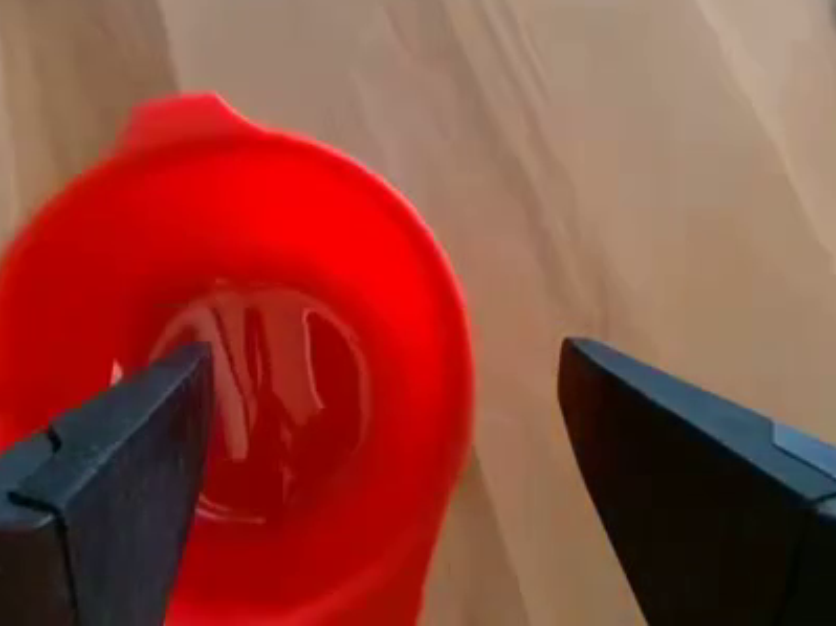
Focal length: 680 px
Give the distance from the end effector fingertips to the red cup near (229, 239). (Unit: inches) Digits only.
1.6
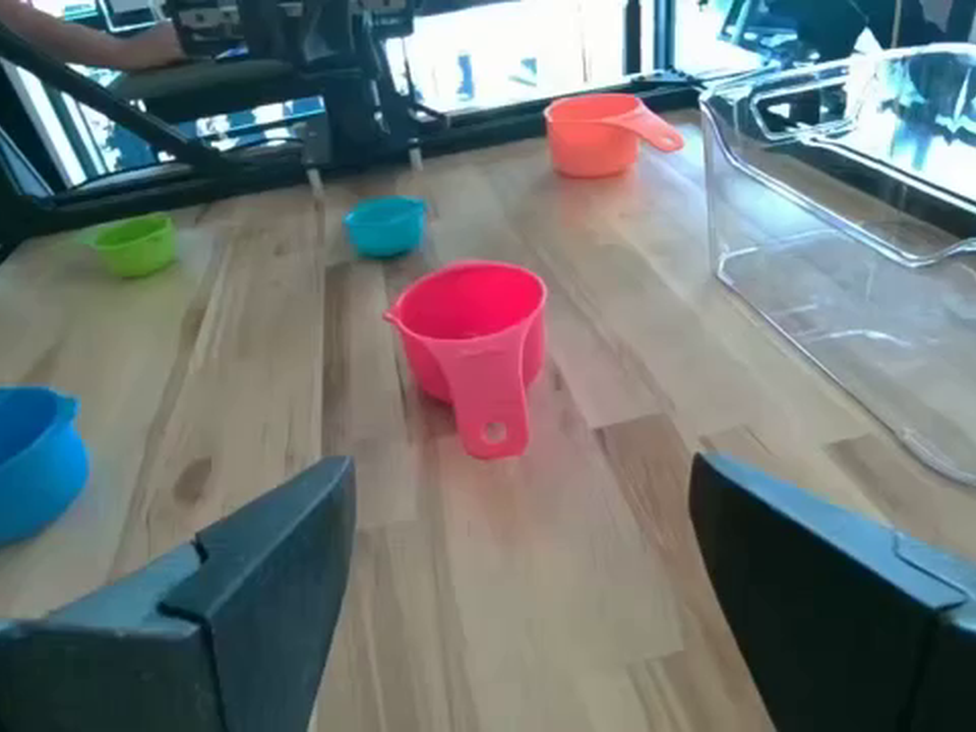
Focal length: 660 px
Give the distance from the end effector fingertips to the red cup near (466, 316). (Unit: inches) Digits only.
10.8
